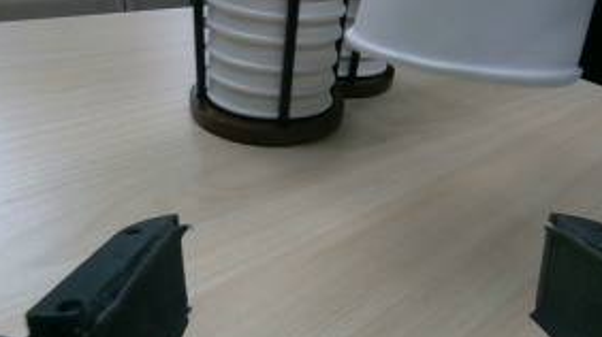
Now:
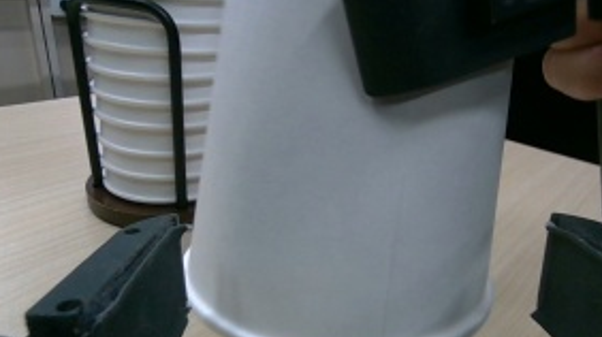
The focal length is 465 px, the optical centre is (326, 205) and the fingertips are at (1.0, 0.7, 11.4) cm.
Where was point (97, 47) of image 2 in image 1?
out of view
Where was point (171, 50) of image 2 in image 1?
out of view
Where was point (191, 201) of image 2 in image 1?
[292, 119]
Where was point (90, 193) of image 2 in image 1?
[194, 102]
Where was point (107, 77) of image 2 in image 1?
out of view
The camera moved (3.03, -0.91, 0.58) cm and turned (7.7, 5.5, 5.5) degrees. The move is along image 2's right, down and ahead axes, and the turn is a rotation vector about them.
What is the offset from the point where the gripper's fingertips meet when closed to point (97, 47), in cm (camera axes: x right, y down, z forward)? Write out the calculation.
In image 1: out of view, so can't triangulate
Estimated depth ≈ 25.1 cm
Right of the camera ≈ -12.5 cm
Down from the camera ≈ -8.6 cm
From the fingertips = (right, down, depth) − fingertips = (-12.5, -8.6, 25.1) − (1.0, 0.7, 11.4) = (-13.5, -9.3, 13.7) cm
Between the fingers? no
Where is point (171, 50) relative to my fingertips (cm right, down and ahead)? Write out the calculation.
In image 1: out of view, so can't triangulate
Estimated depth ≈ 23.7 cm
Right of the camera = (x − centre x) × depth / focal length = (171 − 326) × 23.7 / 465 = -7.9 cm
Down from the camera = (y − centre y) × depth / focal length = (50 − 205) × 23.7 / 465 = -7.9 cm
From the fingertips = (right, down, depth) − fingertips = (-7.9, -7.9, 23.7) − (1.0, 0.7, 11.4) = (-8.9, -8.6, 12.3) cm
Between the fingers? no
